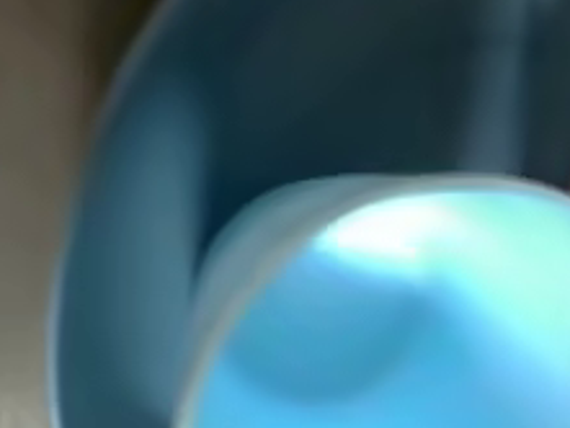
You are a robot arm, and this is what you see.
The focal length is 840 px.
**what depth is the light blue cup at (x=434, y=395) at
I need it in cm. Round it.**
17

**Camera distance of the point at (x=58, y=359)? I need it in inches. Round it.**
5

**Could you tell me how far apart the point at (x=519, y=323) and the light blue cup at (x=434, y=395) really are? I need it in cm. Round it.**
3

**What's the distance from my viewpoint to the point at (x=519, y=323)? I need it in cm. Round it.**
15

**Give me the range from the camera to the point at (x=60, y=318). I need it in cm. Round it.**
14

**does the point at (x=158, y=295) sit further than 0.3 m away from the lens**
No.

